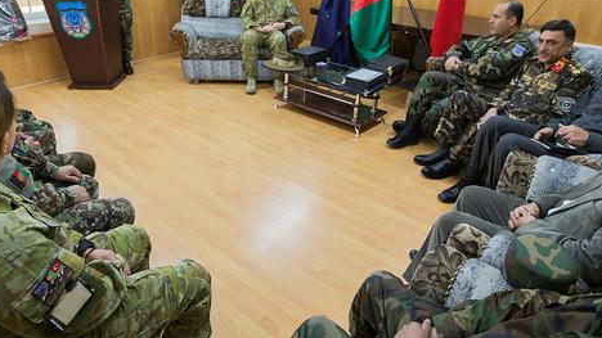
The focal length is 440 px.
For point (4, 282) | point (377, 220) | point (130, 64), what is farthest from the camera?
point (130, 64)

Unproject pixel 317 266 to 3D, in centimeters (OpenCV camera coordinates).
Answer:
(7, 47, 212)

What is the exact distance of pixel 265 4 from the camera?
169 inches

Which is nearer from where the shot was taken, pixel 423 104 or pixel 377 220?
pixel 377 220

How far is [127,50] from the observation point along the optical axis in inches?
178

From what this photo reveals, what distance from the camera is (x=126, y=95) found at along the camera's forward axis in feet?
13.1

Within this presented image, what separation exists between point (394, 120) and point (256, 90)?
140 centimetres

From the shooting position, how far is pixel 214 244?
2214 millimetres

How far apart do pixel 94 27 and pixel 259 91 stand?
163 centimetres

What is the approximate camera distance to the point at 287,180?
2.82m

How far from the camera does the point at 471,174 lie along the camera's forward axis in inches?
105

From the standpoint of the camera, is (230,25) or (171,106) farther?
(230,25)

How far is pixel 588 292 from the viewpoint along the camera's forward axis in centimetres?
138

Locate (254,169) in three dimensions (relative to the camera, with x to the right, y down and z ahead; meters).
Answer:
(-0.32, 0.00, 2.93)

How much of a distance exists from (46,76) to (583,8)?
4.97 metres

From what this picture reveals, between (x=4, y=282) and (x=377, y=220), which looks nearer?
(x=4, y=282)

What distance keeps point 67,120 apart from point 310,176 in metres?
2.10

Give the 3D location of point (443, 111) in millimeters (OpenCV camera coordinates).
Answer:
(1001, -414, 3122)

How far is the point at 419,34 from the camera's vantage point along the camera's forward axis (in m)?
4.00

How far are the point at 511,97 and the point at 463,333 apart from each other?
6.90ft

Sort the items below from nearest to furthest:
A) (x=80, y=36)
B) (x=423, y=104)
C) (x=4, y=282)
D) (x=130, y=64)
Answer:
(x=4, y=282), (x=423, y=104), (x=80, y=36), (x=130, y=64)

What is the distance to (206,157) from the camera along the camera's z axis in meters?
3.03

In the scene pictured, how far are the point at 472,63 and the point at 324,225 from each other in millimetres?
1657
